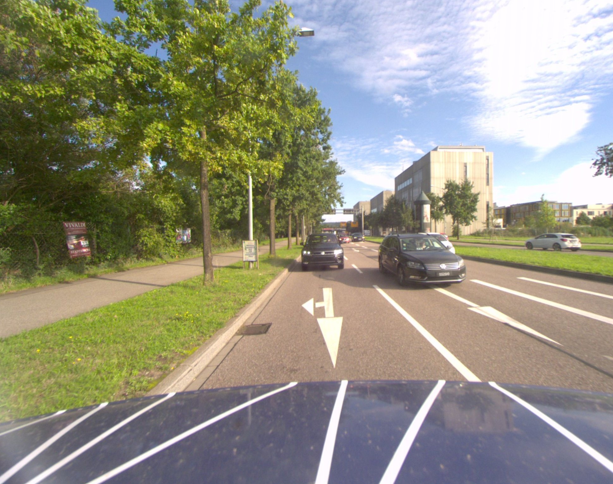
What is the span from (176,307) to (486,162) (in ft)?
287

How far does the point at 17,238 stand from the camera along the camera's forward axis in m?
8.94

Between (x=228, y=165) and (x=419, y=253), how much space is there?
21.2 feet

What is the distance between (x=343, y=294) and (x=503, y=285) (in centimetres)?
473

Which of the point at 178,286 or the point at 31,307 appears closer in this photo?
the point at 31,307

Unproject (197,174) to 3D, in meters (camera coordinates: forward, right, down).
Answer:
(9.32, -3.20, -2.07)

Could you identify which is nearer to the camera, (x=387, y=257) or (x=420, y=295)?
(x=420, y=295)

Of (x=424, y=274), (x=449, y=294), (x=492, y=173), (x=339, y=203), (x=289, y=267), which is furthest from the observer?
(x=492, y=173)

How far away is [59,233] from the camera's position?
34.1 ft

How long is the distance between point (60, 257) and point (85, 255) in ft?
2.82

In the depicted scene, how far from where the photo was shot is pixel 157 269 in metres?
13.9

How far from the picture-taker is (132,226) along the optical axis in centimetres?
1381

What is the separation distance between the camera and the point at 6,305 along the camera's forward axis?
7454mm

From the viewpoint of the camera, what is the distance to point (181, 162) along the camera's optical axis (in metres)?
5.87

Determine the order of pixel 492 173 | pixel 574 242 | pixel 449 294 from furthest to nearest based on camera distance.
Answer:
pixel 492 173 → pixel 574 242 → pixel 449 294

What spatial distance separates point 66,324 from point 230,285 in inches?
159

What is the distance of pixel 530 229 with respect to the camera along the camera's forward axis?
6267cm

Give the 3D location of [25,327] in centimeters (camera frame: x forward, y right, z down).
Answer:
(578, -478, 149)

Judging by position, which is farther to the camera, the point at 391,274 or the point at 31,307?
the point at 391,274

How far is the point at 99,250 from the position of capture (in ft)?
38.2

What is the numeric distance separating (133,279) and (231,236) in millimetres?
16613

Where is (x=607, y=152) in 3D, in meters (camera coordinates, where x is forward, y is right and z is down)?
(17.04, 20.91, -6.18)

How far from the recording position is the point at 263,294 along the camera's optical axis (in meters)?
7.89
